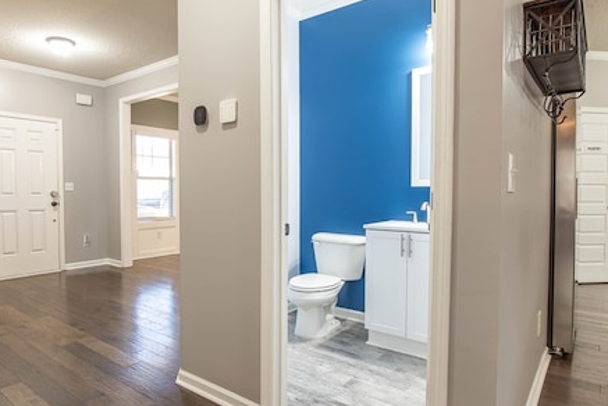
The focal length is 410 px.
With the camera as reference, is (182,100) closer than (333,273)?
Yes

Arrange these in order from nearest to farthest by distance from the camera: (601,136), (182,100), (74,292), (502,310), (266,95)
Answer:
1. (502,310)
2. (266,95)
3. (182,100)
4. (74,292)
5. (601,136)

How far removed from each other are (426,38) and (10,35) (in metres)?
3.89

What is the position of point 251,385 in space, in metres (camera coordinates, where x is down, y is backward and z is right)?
(0.86, -1.88, -0.26)

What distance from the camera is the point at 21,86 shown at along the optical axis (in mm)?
4648

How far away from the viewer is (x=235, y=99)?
1883 mm

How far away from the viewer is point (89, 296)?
3.89 m

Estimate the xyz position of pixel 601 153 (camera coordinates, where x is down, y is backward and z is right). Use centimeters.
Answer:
(-58, -517, 348)

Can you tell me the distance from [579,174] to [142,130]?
5984mm

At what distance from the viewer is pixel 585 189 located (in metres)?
5.20

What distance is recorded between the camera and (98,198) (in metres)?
5.51

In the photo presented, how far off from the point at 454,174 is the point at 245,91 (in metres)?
0.99

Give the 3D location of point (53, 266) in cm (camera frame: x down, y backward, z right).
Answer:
(83, -499, -329)

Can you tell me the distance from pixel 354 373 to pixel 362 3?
2.78 meters

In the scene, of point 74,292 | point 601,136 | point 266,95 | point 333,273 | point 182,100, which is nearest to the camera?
point 266,95

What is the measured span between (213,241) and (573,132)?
7.67ft

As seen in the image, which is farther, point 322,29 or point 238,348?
point 322,29

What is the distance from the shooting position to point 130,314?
3370 mm

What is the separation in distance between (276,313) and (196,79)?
1.23 metres

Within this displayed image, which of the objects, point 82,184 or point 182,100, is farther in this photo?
point 82,184

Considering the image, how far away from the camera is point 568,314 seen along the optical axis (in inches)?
111

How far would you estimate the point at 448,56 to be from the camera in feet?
4.39

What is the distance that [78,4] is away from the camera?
3273 millimetres
